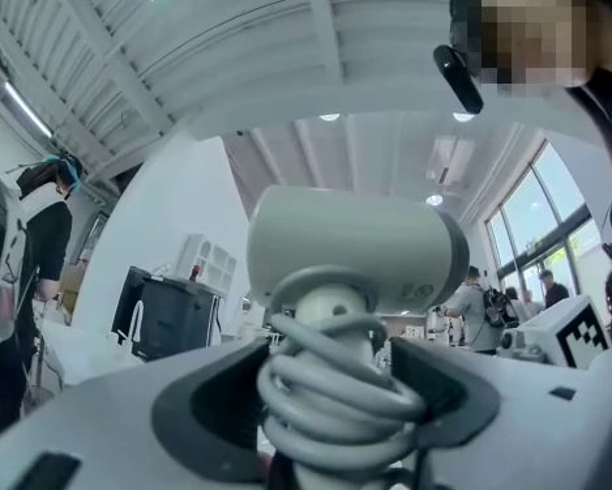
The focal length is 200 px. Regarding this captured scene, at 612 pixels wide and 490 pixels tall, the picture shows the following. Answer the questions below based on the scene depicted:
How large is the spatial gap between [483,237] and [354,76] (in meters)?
5.892

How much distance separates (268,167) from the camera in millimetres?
6621

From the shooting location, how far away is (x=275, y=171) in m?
6.681

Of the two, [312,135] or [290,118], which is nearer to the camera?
[290,118]

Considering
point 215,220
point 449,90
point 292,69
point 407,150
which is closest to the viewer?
point 449,90

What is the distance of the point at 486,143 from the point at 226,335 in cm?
701.3

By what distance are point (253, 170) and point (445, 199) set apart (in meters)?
6.677

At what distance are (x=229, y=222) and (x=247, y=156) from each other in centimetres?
367.3

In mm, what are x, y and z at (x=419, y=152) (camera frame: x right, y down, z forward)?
(3067, -2578, 4535)

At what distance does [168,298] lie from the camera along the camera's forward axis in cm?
131.8

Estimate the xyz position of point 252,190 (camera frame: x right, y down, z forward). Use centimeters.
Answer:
(-214.2, -215.7, 760.1)

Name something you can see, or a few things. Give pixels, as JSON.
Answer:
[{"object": "hair dryer", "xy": [362, 251]}, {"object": "coiled grey cord", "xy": [338, 388]}]

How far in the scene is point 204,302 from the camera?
4.870ft

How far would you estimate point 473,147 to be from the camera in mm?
3418

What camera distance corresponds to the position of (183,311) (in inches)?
51.89

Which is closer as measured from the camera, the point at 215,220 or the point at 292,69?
the point at 292,69

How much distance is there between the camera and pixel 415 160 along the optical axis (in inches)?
189.58

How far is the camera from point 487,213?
13.591 feet
